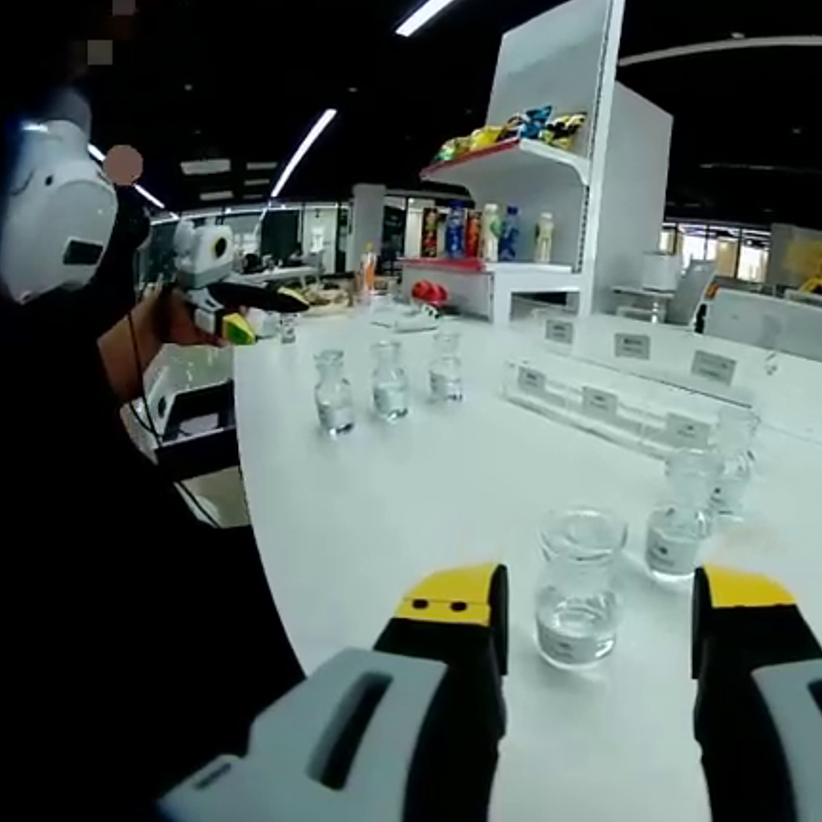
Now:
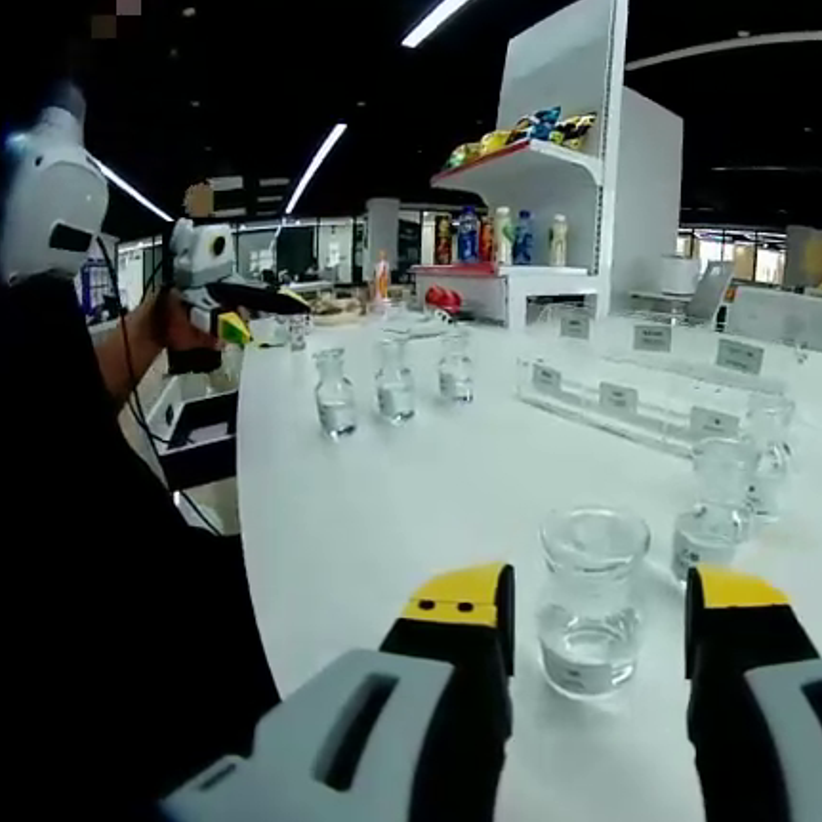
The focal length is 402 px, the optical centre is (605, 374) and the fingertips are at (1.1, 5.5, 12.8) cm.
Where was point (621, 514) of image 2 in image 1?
[605, 515]
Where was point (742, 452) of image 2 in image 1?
[708, 464]
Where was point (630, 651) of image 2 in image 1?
[610, 627]
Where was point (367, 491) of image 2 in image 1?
[369, 488]
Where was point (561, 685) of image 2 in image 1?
[553, 657]
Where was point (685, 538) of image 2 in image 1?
[657, 534]
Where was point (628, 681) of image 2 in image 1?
[609, 654]
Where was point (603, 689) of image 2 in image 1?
[588, 659]
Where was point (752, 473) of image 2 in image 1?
[718, 477]
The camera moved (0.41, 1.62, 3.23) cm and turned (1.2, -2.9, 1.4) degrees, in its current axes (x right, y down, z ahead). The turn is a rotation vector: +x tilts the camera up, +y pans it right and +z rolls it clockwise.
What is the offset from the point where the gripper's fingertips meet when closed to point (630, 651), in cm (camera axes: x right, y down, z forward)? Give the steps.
Same point in image 1: (610, 627)
Lens distortion: too large to triangulate
Estimated depth ≈ 13.7 cm
Right of the camera ≈ 1.0 cm
Down from the camera ≈ 11.4 cm
Offset = (right, down, depth) − fingertips = (1.0, 11.4, 13.7) − (1.1, 5.5, 12.8) = (-0.1, 5.9, 0.9) cm
Would the fingertips close on that exact spot? no
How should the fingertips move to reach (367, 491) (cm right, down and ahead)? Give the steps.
Same point in image 1: (369, 488)
Lens distortion: significant, but it mostly cancels in the depth
With the camera's turn undone = (369, 488) rotated by (-1.2, 2.9, -1.4) degrees = (397, 499)
Parallax in x = 397 − 367 = 30 px
Pixels from centre = 397 − 605 = -208 px
Depth = (focal length × move right − pixels from centre × move ahead) / parallax = (402 × 0.41 − (-208) × 3.23) / 30 = (164.82 − (-671.84)) / 30 = 836.66 / 30 = 27.9 cm
Right of the camera ≈ -19.6 cm
Down from the camera ≈ 9.6 cm
Offset = (right, down, depth) − fingertips = (-19.6, 9.6, 27.9) − (1.1, 5.5, 12.8) = (-20.7, 4.1, 15.1) cm
Would the fingertips close on that exact spot? no
